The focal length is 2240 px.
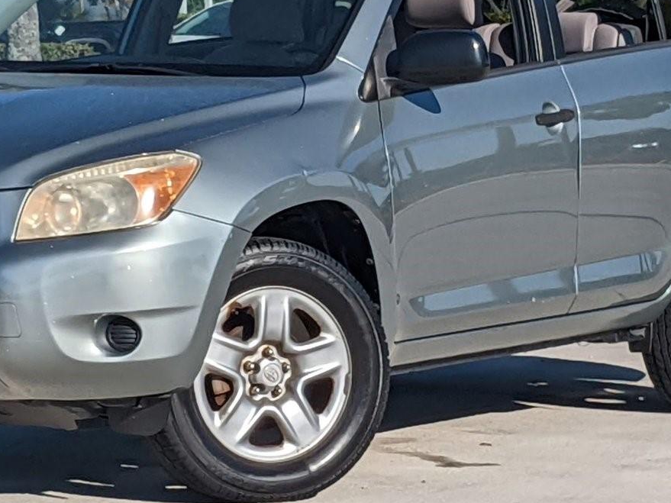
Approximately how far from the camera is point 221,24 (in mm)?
6896

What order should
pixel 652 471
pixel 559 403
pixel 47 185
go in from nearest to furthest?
pixel 47 185 < pixel 652 471 < pixel 559 403

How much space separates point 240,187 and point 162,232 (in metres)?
0.30

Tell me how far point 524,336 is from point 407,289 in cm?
65

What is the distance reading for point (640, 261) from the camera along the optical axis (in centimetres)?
754

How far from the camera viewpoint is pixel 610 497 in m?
6.61

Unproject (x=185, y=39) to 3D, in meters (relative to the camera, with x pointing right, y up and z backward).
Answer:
(-0.47, 0.66, -6.97)

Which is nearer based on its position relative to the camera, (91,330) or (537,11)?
(91,330)

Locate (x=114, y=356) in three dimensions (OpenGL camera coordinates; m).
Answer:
(-0.58, -0.28, -5.89)

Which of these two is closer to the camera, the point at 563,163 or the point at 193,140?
the point at 193,140

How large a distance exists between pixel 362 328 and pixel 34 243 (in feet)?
3.59

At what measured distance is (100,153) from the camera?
5947 millimetres

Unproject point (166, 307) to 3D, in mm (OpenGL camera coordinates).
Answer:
(-449, -148, -5916)

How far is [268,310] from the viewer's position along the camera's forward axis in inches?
247

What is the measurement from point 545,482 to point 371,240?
3.10ft

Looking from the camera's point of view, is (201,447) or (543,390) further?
(543,390)

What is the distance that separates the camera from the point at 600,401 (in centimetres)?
839

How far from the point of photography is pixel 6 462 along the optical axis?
23.2 feet

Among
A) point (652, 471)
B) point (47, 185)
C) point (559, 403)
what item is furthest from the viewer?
point (559, 403)

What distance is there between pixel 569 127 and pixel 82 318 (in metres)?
2.05

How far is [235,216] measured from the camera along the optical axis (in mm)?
6060

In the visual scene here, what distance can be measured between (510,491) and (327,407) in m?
0.63

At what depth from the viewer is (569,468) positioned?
23.1 ft
